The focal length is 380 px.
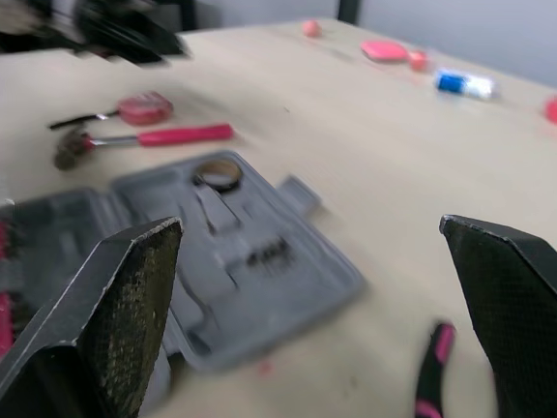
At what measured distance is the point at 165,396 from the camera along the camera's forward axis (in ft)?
0.628

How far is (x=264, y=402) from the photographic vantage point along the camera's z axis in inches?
7.76

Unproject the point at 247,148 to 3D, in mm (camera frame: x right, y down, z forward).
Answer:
(-33, -64, 399)

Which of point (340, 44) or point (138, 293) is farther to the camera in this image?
point (340, 44)

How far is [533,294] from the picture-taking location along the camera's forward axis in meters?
0.066

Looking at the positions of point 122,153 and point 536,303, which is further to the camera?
point 122,153

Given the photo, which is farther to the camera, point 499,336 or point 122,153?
point 122,153

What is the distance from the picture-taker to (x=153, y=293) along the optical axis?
7.9 centimetres

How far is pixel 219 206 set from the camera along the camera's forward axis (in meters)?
0.299

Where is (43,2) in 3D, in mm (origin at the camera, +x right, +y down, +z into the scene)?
(-219, -193, 347)

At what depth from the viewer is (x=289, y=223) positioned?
0.941 ft

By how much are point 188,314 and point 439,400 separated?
142 mm

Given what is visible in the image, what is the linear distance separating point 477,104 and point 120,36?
470mm

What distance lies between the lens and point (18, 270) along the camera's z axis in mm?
246

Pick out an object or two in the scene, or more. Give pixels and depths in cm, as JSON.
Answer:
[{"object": "pink tape measure", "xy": [146, 108], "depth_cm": 42.7}]

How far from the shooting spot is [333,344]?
0.730 feet

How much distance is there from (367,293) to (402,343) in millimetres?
39

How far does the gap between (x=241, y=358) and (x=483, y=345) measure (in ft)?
0.479
